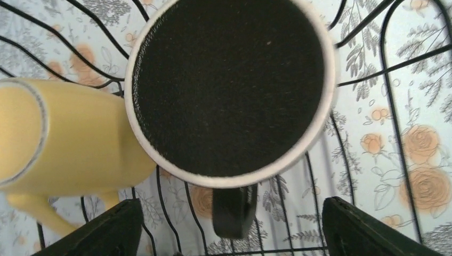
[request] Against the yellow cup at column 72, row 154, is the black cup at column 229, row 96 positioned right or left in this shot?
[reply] right
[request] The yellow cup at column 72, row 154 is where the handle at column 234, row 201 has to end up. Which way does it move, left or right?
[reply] left
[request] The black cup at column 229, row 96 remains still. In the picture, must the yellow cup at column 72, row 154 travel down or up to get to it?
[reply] up
